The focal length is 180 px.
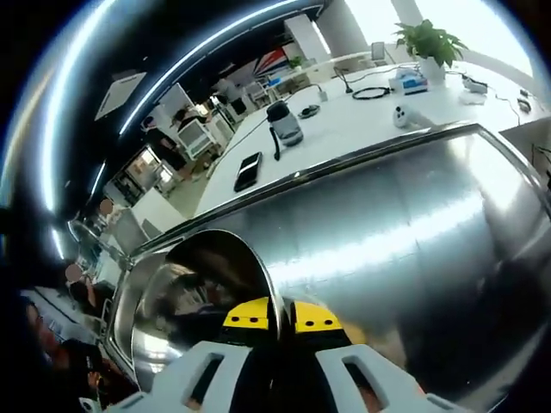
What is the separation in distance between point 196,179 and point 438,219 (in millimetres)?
3661

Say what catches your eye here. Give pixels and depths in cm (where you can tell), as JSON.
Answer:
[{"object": "potted plant", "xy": [428, 43]}, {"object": "white table", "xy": [344, 120], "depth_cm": 47.4}, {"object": "counter", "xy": [405, 232], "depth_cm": 15.9}, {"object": "phone", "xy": [247, 171], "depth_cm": 50.6}, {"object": "dark kettle", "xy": [285, 123], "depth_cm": 45.9}, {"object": "bowl", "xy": [194, 288]}]

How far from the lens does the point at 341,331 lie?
0.217ft

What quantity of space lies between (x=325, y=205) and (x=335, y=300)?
125 mm

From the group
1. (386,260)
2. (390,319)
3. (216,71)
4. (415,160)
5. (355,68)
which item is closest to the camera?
(390,319)

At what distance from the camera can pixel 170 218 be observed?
1.77m

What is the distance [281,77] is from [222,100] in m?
2.06

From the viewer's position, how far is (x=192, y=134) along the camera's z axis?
93.18 inches

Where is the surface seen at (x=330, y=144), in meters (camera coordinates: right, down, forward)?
(0.111, -0.166, 0.420)

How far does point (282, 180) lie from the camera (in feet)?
1.02

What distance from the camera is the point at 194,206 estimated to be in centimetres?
245.4

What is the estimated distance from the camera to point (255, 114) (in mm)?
1089

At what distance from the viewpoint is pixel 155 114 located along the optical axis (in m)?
3.04

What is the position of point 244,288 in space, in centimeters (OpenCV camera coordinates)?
(-3.7, 6.9, 14.9)

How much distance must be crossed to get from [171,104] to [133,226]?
3.88 meters

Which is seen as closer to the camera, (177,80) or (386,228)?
(386,228)

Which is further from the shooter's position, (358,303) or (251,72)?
(251,72)

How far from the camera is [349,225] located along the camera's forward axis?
201 millimetres
